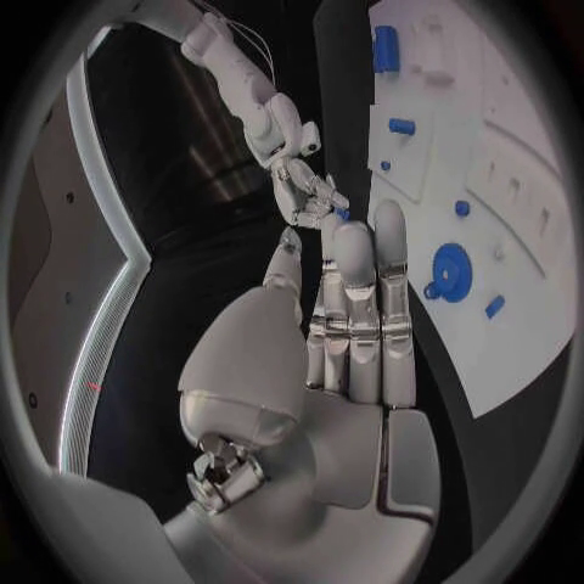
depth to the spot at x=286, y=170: 15.8 centimetres.
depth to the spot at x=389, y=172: 23.2 centimetres.
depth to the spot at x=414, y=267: 23.9 centimetres.
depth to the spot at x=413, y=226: 22.4 centimetres.
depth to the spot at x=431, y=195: 16.8 centimetres.
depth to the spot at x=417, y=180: 17.6 centimetres.
